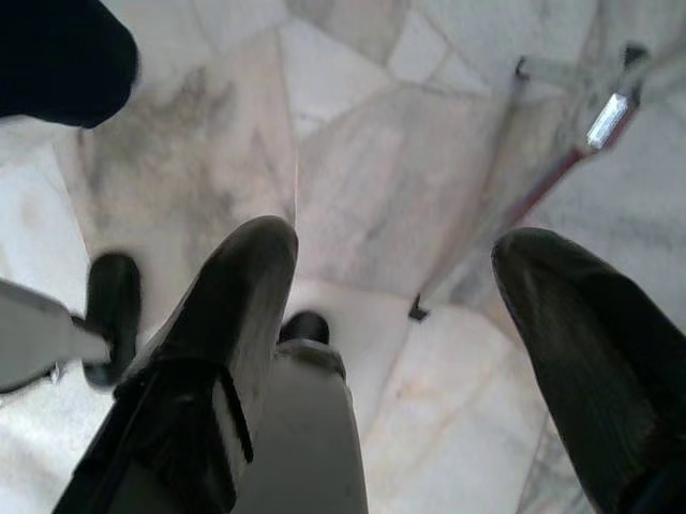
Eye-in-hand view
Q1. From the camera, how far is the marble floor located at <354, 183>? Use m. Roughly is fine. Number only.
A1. 0.61

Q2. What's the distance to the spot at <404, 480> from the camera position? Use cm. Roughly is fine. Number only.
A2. 61

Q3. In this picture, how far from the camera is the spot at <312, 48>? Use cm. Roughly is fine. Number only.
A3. 61

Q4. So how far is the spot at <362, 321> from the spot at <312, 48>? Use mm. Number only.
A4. 392

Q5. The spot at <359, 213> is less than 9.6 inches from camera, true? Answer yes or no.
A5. No.

